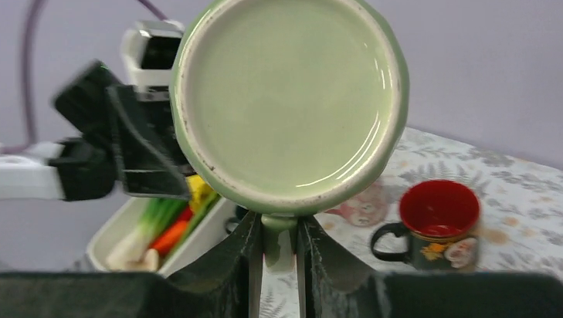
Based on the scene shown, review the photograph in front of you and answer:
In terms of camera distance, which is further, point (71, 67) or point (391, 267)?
point (71, 67)

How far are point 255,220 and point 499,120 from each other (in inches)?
24.65

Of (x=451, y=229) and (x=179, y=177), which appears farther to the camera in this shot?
(x=451, y=229)

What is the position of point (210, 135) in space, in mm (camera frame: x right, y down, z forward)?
(-22, -7, 105)

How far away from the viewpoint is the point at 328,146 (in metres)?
0.11

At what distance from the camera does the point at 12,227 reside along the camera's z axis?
733 mm

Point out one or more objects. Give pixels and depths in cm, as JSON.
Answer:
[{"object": "pink mug", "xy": [361, 205], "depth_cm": 56.3}]

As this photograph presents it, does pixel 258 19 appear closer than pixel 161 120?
Yes

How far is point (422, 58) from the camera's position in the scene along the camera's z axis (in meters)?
0.64

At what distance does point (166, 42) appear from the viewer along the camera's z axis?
1.057 feet

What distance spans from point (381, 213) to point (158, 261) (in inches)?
17.41

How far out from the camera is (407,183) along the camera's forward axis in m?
0.65

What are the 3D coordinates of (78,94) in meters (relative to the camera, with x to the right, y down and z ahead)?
(-0.214, -0.068, 0.352)

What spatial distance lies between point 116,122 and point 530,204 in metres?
0.60

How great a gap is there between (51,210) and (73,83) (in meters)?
0.56

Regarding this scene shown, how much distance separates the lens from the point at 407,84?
0.11 meters

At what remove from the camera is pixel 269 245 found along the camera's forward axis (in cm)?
12.5

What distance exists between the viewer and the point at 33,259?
77.9cm
